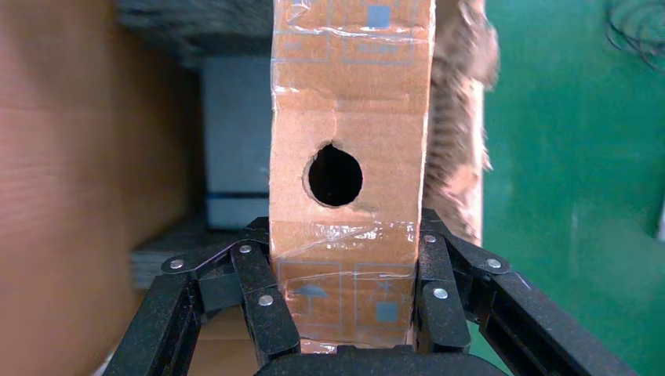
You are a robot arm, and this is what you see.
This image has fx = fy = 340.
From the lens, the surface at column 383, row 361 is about 2.8 inches away.
